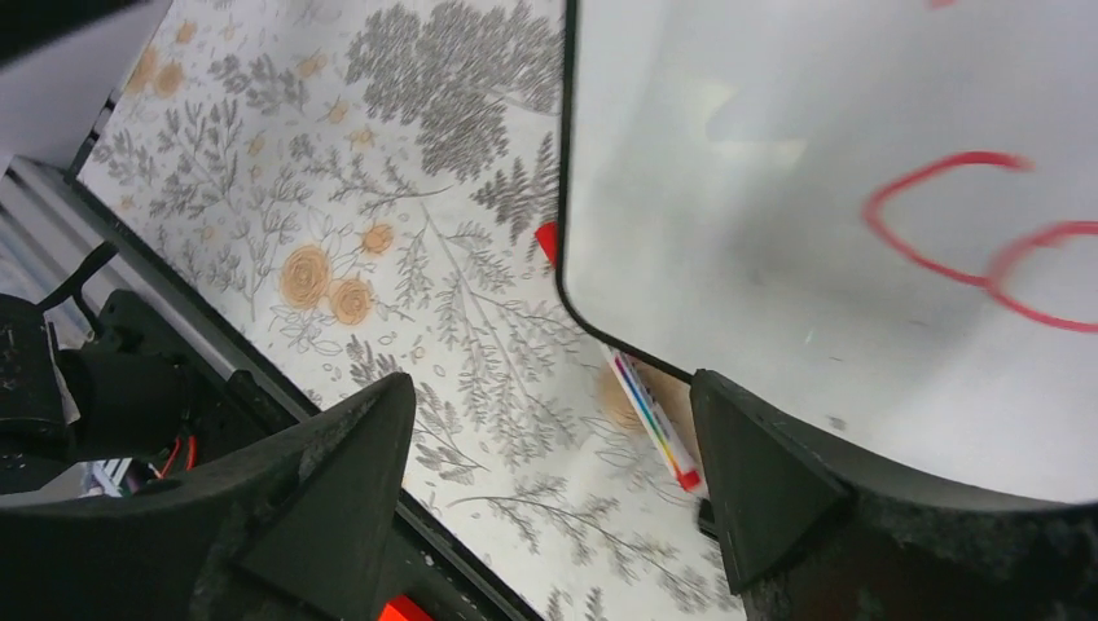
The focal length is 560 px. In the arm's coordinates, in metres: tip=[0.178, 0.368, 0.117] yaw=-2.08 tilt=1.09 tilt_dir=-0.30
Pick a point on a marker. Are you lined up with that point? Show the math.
Marker: pixel (653, 417)
Going straight down, the gripper lands at: (647, 398)
Gap right in the picture ≈ 0.002 m
Gap up in the picture ≈ -0.008 m
Picture right, in the arm's axes = (cos(yaw), sin(yaw)) = (cos(-2.08), sin(-2.08)) = (-0.487, -0.873)
Picture up, in the arm's axes = (-sin(yaw), cos(yaw)) = (0.873, -0.487)
Move = gap right × picture right + gap up × picture up = 0.002 × (-0.487, -0.873) + (-0.008) × (0.873, -0.487) = (-0.008, 0.002) m
New position = tip + move = (0.178, 0.368) + (-0.008, 0.002) = (0.170, 0.370) m
Distance to move = √((-0.008)² + 0.002²) = 0.008 m
Lined up (within 0.02 m)? 0.008 < 0.02, so yes
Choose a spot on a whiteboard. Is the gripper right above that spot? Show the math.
Whiteboard: pixel (833, 207)
Going straight down, the gripper lands at: (647, 398)
Gap right in the picture ≈ 0.073 m
Gap up in the picture ≈ 0.049 m
Picture right, in the arm's axes = (cos(yaw), sin(yaw)) = (cos(-2.08), sin(-2.08)) = (-0.487, -0.873)
Picture up, in the arm's axes = (-sin(yaw), cos(yaw)) = (0.873, -0.487)
Move = gap right × picture right + gap up × picture up = 0.073 × (-0.487, -0.873) + 0.049 × (0.873, -0.487) = (0.007, -0.088) m
New position = tip + move = (0.178, 0.368) + (0.007, -0.088) = (0.185, 0.280) m
Distance to move = √(0.007² + (-0.088)²) = 0.088 m
Lined up (within 0.02 m)? 0.088 ≥ 0.02, so no
